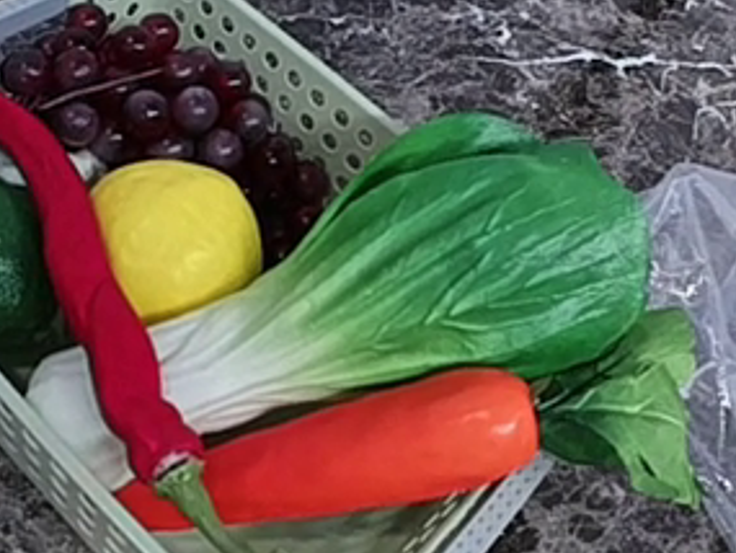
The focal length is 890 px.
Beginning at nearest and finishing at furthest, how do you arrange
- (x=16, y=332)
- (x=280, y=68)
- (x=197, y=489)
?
(x=197, y=489), (x=16, y=332), (x=280, y=68)

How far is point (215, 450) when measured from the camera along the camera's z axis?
308mm

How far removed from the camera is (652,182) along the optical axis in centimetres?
56.9

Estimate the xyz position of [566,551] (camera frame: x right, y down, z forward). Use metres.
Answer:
(0.093, 0.126, 0.391)

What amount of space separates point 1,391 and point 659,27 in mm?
620

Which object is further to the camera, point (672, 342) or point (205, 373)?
point (672, 342)

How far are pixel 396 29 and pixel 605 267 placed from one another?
1.021 feet

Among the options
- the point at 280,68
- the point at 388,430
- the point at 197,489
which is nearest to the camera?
the point at 197,489

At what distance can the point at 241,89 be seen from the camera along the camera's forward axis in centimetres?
39.1

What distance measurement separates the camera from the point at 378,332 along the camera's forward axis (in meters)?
0.305

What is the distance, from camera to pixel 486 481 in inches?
11.57

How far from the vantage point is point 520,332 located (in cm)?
31.0

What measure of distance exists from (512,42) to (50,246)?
40.3 centimetres

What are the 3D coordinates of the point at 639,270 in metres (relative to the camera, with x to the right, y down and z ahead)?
(0.099, -0.002, 0.313)

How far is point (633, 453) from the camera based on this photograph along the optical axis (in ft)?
0.930

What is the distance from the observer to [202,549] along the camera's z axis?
1.093 ft

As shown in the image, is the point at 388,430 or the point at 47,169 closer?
the point at 388,430

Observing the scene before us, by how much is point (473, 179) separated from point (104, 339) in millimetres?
139

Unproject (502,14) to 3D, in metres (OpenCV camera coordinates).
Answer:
(0.101, -0.189, 0.625)

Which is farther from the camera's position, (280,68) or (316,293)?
(280,68)

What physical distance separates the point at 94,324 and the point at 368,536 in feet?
0.472

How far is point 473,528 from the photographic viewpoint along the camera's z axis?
0.944ft

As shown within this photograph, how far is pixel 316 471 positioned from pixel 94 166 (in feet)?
0.525
